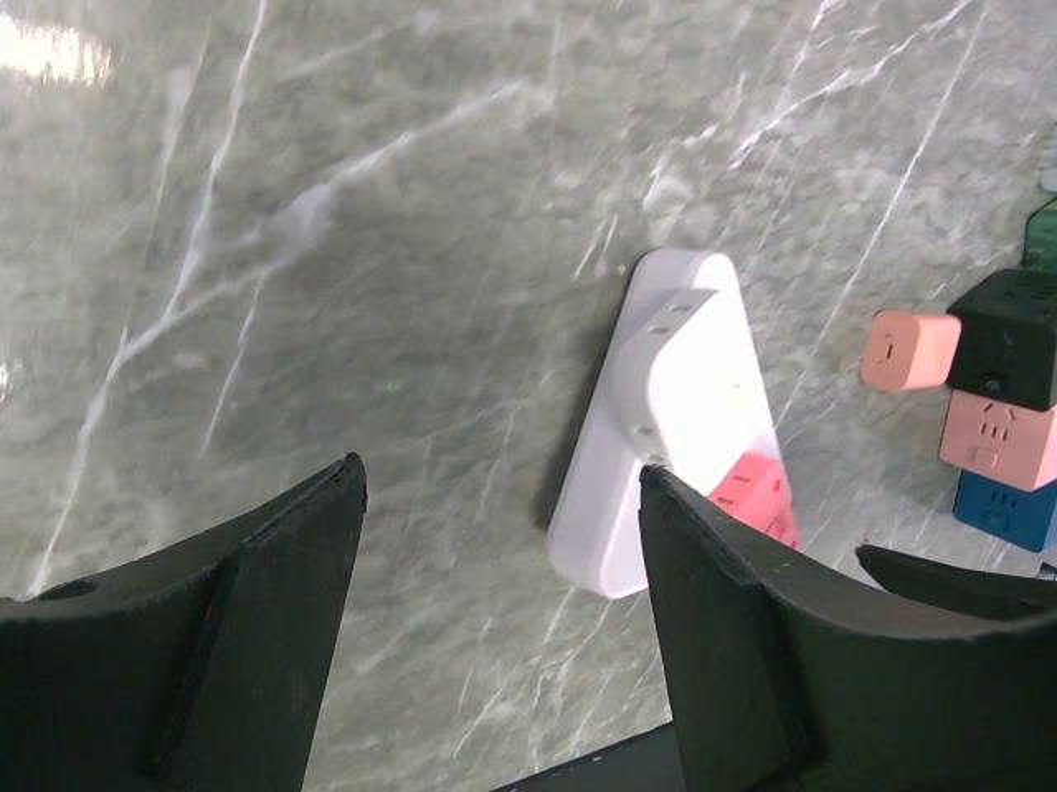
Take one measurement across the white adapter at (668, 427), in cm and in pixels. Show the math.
Real size ~ 6.2 cm
Edges: (592, 402), (744, 452)
Size in pixels = sqrt((744 - 592)**2 + (452 - 402)**2) = 160 px
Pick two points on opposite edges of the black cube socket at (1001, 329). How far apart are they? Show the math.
Real size ~ 8.0 cm
Edges: (1001, 271), (1001, 400)
Size in pixels = 400 - 271 = 129 px
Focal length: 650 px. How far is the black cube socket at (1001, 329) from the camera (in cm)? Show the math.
Depth = focal length * real size / size in pixels = 650 * 8.0 / 129 = 40.3 cm
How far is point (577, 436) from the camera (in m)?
0.27
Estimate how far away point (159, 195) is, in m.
0.17
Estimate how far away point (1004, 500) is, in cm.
45.2
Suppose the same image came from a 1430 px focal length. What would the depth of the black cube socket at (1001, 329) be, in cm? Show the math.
Depth = focal length * real size / size in pixels = 1430 * 8.0 / 129 = 88.7 cm
